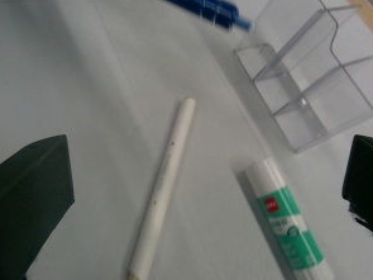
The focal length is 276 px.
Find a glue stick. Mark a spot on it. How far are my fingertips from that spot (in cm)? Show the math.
Where the fingertips would meet: at (203, 143), depth ~ 11.2 cm
Glue stick: at (287, 219), depth ~ 20.2 cm
Ahead = object depth - fingertip depth = 20.2 - 11.2 = 9.0 cm
Right of the fingertips ~ 7.0 cm
Down from the fingertips ~ 6.2 cm
Distance = sqrt(ahead**2 + right**2 + down**2) = sqrt(9.0**2 + 7.0**2 + 6.2**2) = 13.0 cm
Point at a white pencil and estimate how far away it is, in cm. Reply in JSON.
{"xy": [163, 185], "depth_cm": 19.7}
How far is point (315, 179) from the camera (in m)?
0.258
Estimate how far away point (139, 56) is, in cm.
25.2
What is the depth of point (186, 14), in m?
0.297
